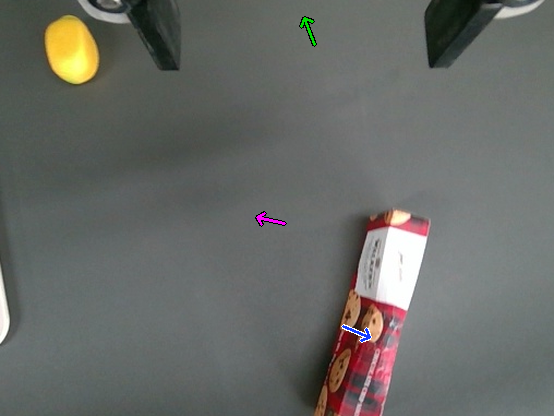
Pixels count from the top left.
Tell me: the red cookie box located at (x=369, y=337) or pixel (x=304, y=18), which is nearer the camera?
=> Looking at the red cookie box located at (x=369, y=337) and pixel (x=304, y=18), what sits nearer the lens is the red cookie box located at (x=369, y=337).
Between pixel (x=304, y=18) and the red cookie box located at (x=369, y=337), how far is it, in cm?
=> The segment joining the red cookie box located at (x=369, y=337) and pixel (x=304, y=18) has a length of 38.8 cm.
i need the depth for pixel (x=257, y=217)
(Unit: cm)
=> Pixel (x=257, y=217) has a depth from the camera of 49.9 cm.
